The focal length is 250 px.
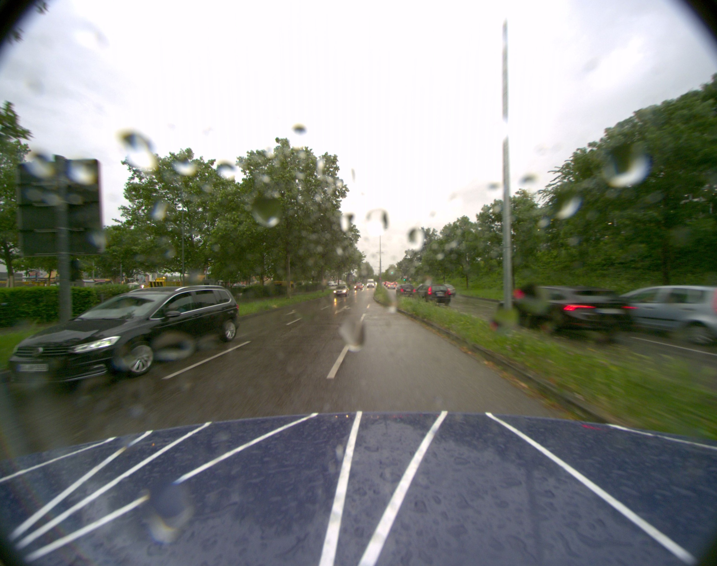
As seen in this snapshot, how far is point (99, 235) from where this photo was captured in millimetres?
6955

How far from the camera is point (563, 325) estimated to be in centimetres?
662

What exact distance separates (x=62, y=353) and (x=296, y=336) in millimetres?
5221

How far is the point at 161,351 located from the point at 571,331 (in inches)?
375

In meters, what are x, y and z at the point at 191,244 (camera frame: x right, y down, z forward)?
(-18.23, -4.50, 27.32)

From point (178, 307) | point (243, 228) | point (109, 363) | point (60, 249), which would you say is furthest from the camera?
point (243, 228)

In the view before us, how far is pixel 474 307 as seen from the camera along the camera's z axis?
17.5m

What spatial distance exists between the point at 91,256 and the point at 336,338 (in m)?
7.29

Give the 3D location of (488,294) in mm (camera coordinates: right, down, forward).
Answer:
(14972, 1049, 29193)

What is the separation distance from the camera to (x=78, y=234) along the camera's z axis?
7.04 metres

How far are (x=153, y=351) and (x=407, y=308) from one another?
9.66 metres

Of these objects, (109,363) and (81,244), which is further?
(81,244)

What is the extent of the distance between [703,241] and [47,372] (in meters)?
20.2

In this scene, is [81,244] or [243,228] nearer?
[81,244]

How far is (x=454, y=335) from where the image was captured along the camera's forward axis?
688 centimetres

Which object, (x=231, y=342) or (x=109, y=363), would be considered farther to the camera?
(x=231, y=342)

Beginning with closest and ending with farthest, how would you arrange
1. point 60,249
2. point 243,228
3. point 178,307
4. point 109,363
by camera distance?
point 109,363, point 178,307, point 60,249, point 243,228

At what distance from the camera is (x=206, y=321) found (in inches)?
252

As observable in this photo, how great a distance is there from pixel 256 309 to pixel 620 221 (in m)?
20.0

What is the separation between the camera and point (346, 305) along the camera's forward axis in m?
19.7

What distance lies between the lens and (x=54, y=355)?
388 centimetres

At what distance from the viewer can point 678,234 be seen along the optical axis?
34.2ft

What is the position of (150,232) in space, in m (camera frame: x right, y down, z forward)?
(-21.23, -5.46, 25.54)
